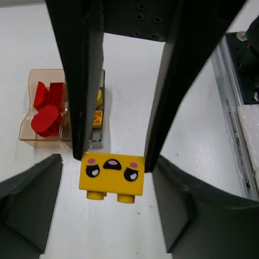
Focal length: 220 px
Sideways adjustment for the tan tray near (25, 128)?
Left 6.7 inches
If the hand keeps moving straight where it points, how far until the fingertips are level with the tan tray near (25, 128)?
8.2 inches
